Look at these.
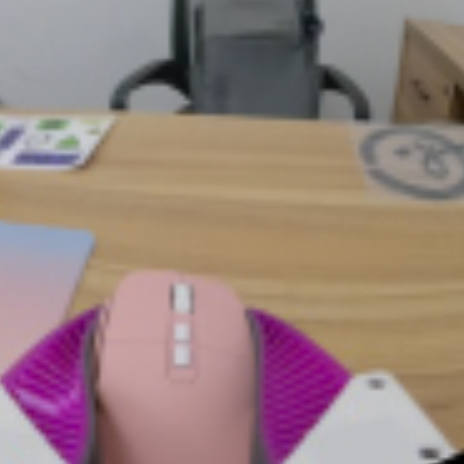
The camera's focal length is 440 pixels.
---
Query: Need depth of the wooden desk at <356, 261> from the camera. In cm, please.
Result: 37.5
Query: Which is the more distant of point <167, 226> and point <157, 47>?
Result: point <157, 47>
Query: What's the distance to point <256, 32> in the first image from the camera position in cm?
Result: 104.8
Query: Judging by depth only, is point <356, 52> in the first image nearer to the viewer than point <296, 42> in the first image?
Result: Nope
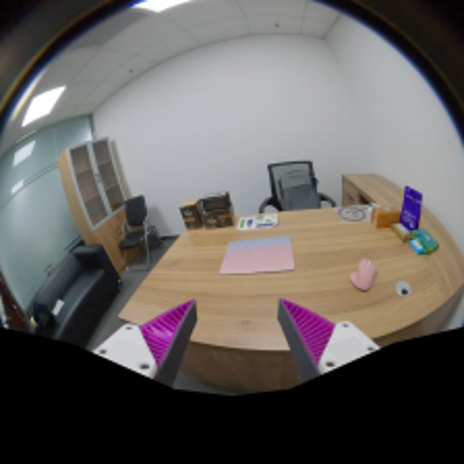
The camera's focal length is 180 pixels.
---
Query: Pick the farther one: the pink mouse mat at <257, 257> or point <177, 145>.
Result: point <177, 145>
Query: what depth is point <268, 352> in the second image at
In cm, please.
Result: 34.7
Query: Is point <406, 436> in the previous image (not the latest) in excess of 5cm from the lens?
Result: Yep
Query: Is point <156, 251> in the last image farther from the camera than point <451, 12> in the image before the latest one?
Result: Yep
